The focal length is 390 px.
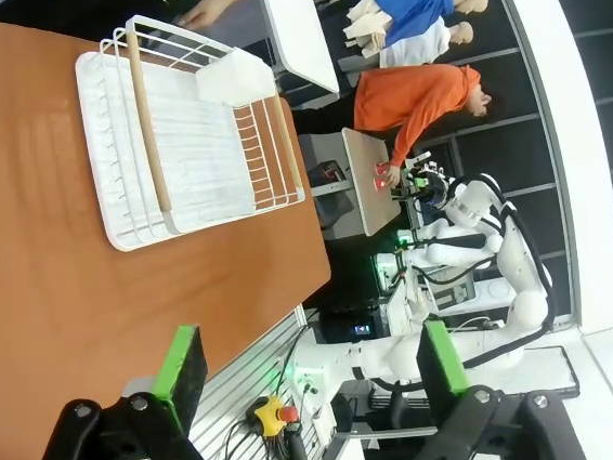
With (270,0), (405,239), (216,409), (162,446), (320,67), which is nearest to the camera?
(162,446)

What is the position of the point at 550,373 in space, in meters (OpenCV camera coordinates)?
(2.525, 1.501, 3.326)

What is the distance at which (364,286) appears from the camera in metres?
2.15

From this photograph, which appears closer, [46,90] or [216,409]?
[46,90]

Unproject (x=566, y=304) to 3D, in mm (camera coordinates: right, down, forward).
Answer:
(3387, 984, 4264)

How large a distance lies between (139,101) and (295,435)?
33.29 inches

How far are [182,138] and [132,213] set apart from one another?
0.688 ft

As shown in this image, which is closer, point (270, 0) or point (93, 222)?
point (93, 222)

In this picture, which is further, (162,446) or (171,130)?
(171,130)

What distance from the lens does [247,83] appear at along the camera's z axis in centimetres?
68.4

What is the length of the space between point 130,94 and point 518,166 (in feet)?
15.44

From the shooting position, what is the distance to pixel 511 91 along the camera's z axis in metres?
4.11

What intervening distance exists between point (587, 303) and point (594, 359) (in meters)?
0.96

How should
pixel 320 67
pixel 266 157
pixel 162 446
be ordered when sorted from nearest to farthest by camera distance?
1. pixel 162 446
2. pixel 266 157
3. pixel 320 67

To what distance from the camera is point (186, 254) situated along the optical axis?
655 mm

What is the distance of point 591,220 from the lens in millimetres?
3873

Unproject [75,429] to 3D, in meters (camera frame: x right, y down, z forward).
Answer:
(-0.061, 0.053, 0.082)

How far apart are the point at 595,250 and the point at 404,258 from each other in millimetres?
3471

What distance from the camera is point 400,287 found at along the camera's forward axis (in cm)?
235.6

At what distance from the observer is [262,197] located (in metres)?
0.95

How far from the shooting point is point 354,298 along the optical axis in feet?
7.30

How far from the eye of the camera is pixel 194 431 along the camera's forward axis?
0.68 metres

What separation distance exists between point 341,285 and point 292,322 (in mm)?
1144
